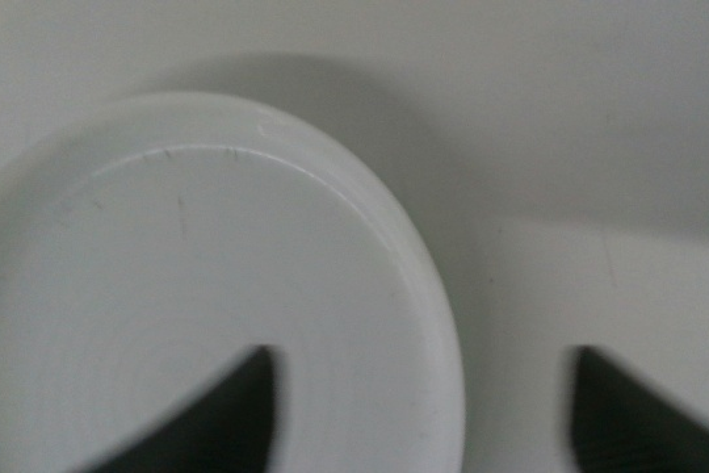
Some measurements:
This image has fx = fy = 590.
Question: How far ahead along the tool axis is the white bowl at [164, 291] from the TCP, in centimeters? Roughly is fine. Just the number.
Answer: 8

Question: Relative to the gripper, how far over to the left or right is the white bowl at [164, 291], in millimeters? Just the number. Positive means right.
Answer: -80

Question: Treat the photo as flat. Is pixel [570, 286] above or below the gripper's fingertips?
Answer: above

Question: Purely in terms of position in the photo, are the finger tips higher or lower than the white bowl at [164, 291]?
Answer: lower

